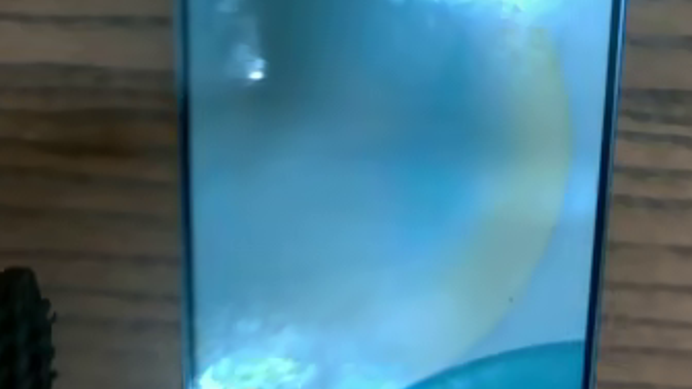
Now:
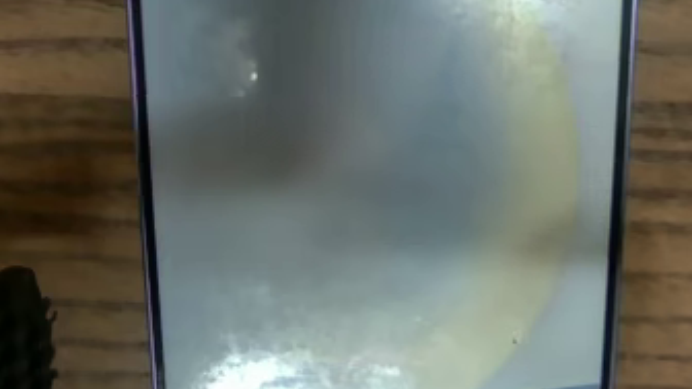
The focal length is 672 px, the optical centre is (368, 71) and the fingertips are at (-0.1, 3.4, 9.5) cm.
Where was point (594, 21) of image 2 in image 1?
[586, 14]
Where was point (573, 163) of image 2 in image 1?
[565, 140]
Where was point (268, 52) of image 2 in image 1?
[297, 32]
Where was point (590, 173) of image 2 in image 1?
[580, 150]
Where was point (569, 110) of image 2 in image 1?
[563, 92]
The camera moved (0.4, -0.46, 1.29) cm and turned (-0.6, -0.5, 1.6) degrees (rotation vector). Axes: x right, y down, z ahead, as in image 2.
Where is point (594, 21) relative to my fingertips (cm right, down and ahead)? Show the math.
In image 1: (586, 14)
Lens distortion: small
With the camera's turn undone = (586, 14) rotated by (0.6, 0.5, -1.6) degrees = (591, 1)
Parallax in y = 1 − 21 = -20 px
Pixels from centre = 1 − 71 = -70 px
Depth = (focal length × move down − pixels from centre × move ahead) ÷ parallax = (672 × (-0.46) − (-70) × 1.29) ÷ (-20) = (-309.12 − (-90.3)) ÷ (-20) = -218.82 ÷ (-20) = 10.9 cm
Right of the camera = (x − centre x) × depth ÷ focal length = (594 − 368) × 10.9 ÷ 672 = 3.7 cm
Down from the camera = (y − centre y) × depth ÷ focal length = (21 − 71) × 10.9 ÷ 672 = -0.8 cm
From the fingertips = (right, down, depth) − fingertips = (3.7, -0.8, 10.9) − (-0.1, 3.4, 9.5) = (3.8, -4.2, 1.4) cm
Would the fingertips close on that exact spot? no
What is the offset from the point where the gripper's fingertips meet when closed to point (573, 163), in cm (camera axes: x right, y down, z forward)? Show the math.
In image 1: (565, 140)
Lens distortion: small
With the camera's turn undone = (565, 140) rotated by (0.6, 0.5, -1.6) degrees = (573, 127)
Parallax in y = 127 − 163 = -36 px
Pixels from centre = 127 − 71 = 56 px
Depth = (focal length × move down − pixels from centre × move ahead) ÷ parallax = (672 × (-0.46) − 56 × 1.29) ÷ (-36) = (-309.12 − 72.24) ÷ (-36) = -381.36 ÷ (-36) = 10.6 cm
Right of the camera = (x − centre x) × depth ÷ focal length = (573 − 368) × 10.6 ÷ 672 = 3.2 cm
Down from the camera = (y − centre y) × depth ÷ focal length = (163 − 71) × 10.6 ÷ 672 = 1.5 cm
From the fingertips = (right, down, depth) − fingertips = (3.2, 1.5, 10.6) − (-0.1, 3.4, 9.5) = (3.3, -1.9, 1.1) cm
Would the fingertips close on that exact spot? no
